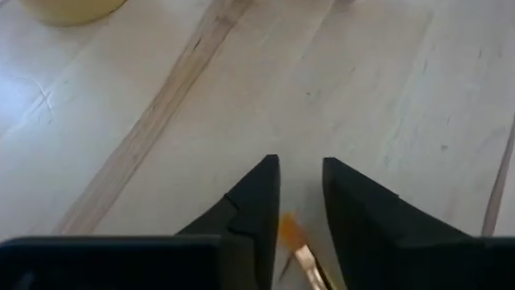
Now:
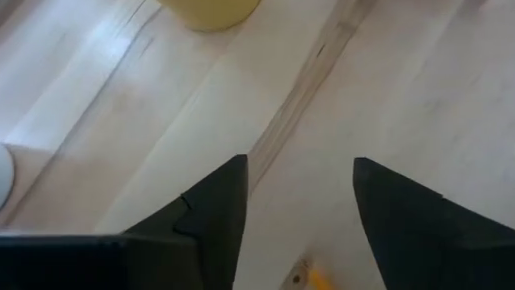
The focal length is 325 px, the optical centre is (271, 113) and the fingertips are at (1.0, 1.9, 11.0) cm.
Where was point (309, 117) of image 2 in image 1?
[184, 112]
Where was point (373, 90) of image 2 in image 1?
[253, 82]
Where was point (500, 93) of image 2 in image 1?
[373, 81]
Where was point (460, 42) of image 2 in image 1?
[335, 36]
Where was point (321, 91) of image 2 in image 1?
[198, 85]
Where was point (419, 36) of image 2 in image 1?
[298, 30]
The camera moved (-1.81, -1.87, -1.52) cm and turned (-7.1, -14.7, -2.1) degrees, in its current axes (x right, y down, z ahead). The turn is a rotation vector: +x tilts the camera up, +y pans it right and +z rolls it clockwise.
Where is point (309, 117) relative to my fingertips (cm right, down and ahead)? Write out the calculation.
Same point in image 1: (184, 112)
Lens distortion: small
Without the rotation = (184, 112) rotated by (7.1, 14.7, 2.1) degrees = (270, 70)
Parallax in y = 70 - 117 = -47 px
Pixels from centre = 70 - 113 = -43 px
Depth = (focal length * move down - pixels from centre * move ahead) / parallax = (325 * (-1.87) - (-43) * (-1.52)) / (-47) = (-607.75 - 65.36) / (-47) = -673.11 / (-47) = 14.3 cm
Right of the camera = (x - centre x) * depth / focal length = (309 - 271) * 14.3 / 325 = 1.7 cm
Down from the camera = (y - centre y) * depth / focal length = (117 - 113) * 14.3 / 325 = 0.2 cm
From the fingertips = (right, down, depth) - fingertips = (1.7, 0.2, 14.3) - (1.0, 1.9, 11.0) = (0.7, -1.7, 3.3) cm
Between the fingers? no
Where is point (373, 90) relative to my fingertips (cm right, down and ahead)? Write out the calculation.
Same point in image 1: (253, 82)
Lens distortion: small
Without the rotation = (253, 82) rotated by (7.1, 14.7, 2.1) degrees = (340, 40)
Parallax in y = 40 - 90 = -50 px
Pixels from centre = 40 - 113 = -73 px
Depth = (focal length * move down - pixels from centre * move ahead) / parallax = (325 * (-1.87) - (-73) * (-1.52)) / (-50) = (-607.75 - 110.96) / (-50) = -718.71 / (-50) = 14.4 cm
Right of the camera = (x - centre x) * depth / focal length = (373 - 271) * 14.4 / 325 = 4.5 cm
Down from the camera = (y - centre y) * depth / focal length = (90 - 113) * 14.4 / 325 = -1.0 cm
From the fingertips = (right, down, depth) - fingertips = (4.5, -1.0, 14.4) - (1.0, 1.9, 11.0) = (3.5, -2.9, 3.4) cm
Between the fingers? no
